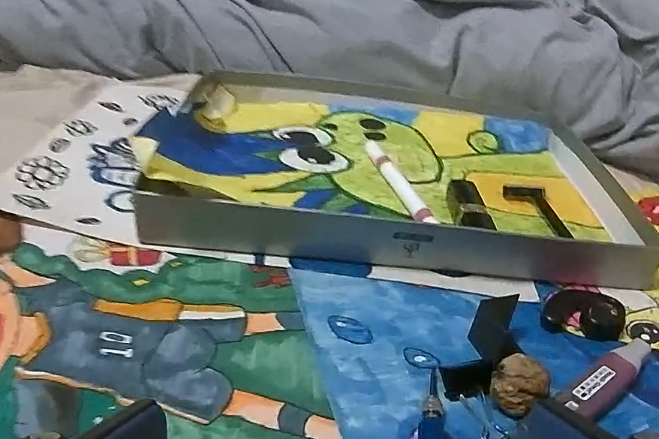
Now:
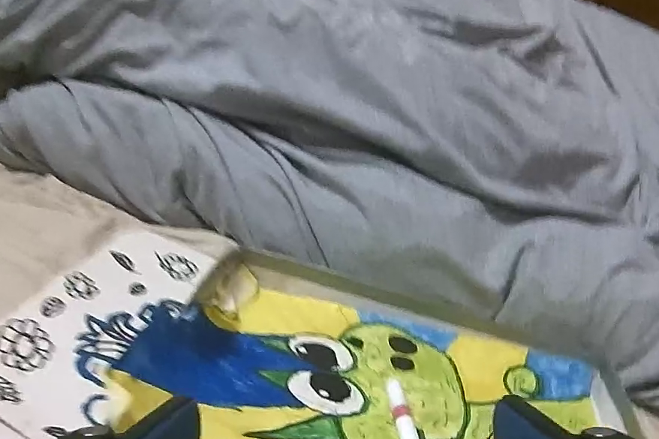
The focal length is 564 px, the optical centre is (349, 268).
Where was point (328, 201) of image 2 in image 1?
[283, 20]
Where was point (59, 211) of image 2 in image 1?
[42, 88]
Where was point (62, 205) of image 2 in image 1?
[44, 83]
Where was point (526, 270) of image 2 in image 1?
[467, 48]
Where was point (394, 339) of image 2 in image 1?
[364, 121]
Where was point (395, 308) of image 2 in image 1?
[359, 97]
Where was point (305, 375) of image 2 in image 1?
[293, 151]
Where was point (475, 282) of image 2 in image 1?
[425, 63]
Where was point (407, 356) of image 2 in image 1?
[378, 130]
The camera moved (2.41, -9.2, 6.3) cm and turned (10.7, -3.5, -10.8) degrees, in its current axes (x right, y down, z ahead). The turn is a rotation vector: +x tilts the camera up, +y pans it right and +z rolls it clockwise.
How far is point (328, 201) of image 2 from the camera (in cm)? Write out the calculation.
In image 1: (283, 20)
Lens distortion: too large to triangulate
Depth by eye ≈ 49.1 cm
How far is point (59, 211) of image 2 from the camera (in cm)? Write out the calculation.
In image 1: (42, 88)
Lens distortion: too large to triangulate
Depth by eye ≈ 49.5 cm
